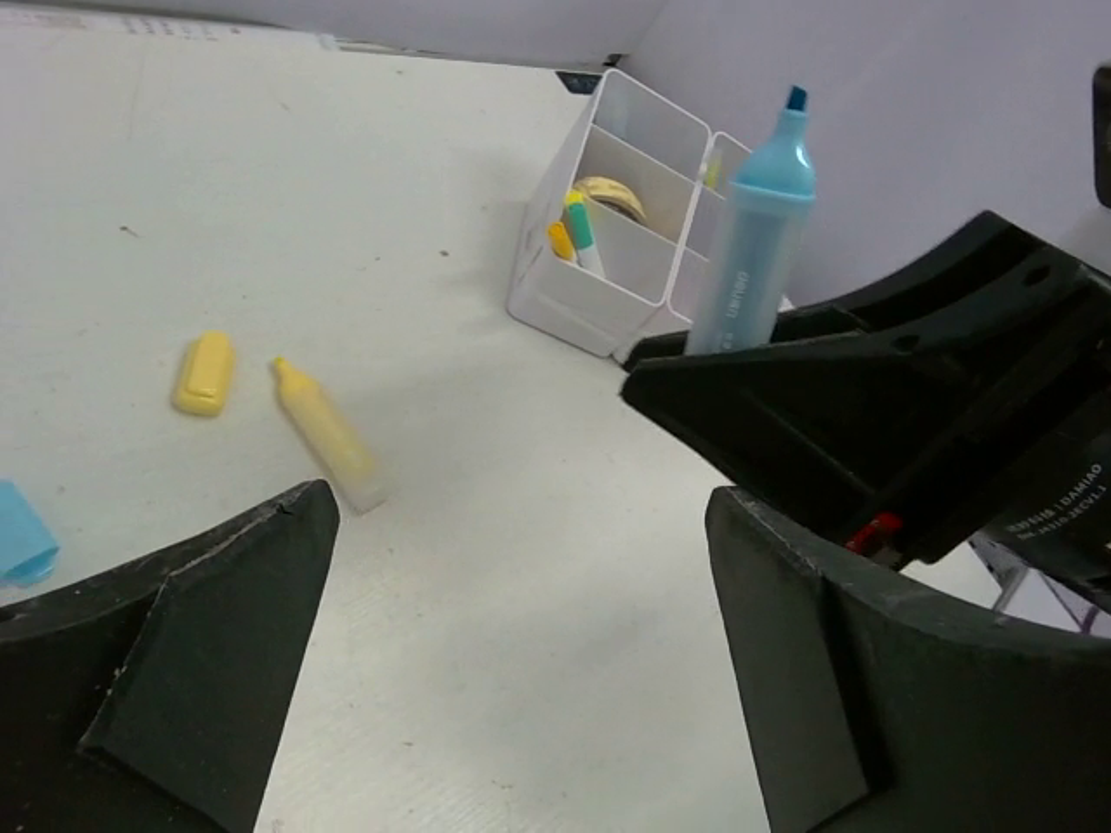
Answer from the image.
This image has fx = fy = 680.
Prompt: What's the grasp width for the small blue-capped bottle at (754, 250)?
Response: about 2.1 cm

